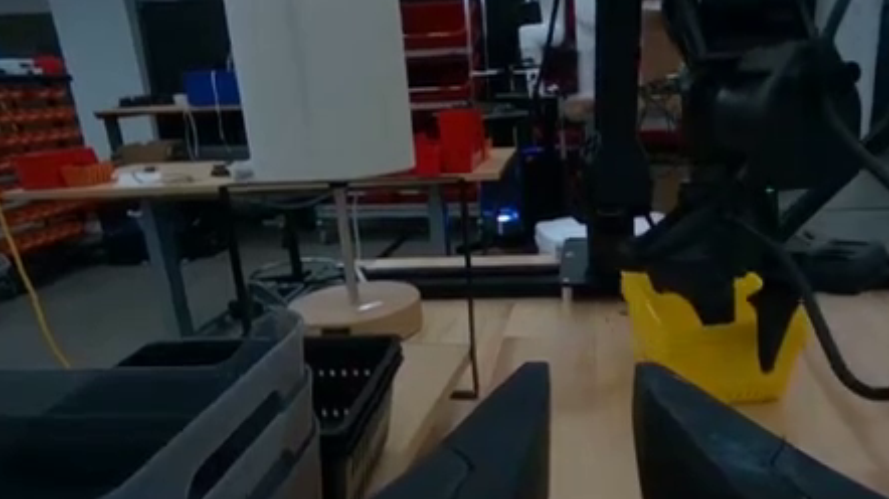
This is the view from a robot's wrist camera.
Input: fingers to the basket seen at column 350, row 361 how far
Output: 30.9 centimeters
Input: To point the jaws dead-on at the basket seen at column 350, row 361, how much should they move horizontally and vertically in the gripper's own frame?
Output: left by 12.6 centimeters and down by 12.2 centimeters
